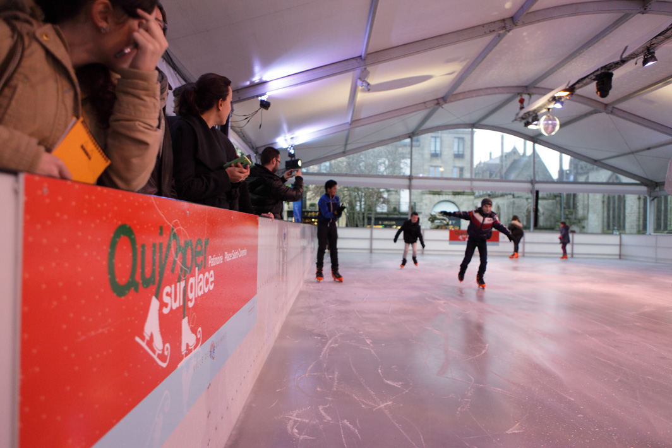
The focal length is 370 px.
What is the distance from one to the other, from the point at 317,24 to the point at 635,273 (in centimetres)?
851

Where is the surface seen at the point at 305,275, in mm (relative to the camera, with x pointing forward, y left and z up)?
(6066, 502, -848)

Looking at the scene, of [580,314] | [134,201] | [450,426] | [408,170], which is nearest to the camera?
[134,201]

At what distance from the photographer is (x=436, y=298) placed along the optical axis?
4457mm

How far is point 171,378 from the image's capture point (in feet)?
2.89

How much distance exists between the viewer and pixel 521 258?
12.3 m

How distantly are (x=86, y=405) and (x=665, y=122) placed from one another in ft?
46.2

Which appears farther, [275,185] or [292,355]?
[275,185]

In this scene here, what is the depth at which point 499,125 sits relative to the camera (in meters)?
14.6

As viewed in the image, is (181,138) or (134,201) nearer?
(134,201)

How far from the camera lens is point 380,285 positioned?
547 cm

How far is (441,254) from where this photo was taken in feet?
44.0

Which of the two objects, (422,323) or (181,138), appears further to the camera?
(422,323)

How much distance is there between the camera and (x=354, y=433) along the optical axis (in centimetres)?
146

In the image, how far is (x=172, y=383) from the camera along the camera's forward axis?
88 centimetres

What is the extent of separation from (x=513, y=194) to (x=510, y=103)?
15.5 ft

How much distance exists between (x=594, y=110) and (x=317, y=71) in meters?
9.80

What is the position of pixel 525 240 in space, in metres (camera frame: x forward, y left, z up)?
(13.80, -7.07, -0.61)

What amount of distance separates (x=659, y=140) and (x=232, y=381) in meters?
15.1

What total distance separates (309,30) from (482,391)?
4396 millimetres

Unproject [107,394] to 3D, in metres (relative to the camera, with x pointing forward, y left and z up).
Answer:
(0.62, 0.38, -0.28)

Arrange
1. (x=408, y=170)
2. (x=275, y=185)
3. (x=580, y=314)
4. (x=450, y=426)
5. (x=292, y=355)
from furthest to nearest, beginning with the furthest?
(x=408, y=170)
(x=580, y=314)
(x=275, y=185)
(x=292, y=355)
(x=450, y=426)

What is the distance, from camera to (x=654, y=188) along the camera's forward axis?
14570mm
